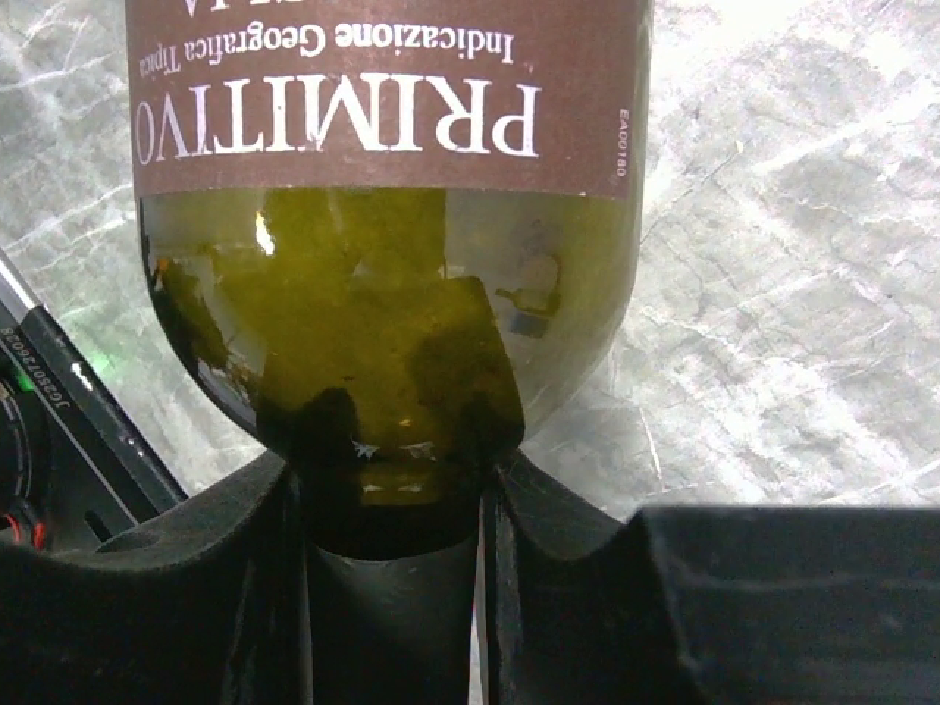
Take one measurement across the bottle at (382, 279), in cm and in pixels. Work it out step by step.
Physical size ≈ 7.4 cm
Edge pixels: (147, 279), (633, 279)
Size in the image = 633 - 147 = 486 px
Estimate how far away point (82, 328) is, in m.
0.210
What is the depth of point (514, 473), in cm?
10.1
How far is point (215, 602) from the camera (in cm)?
6.4
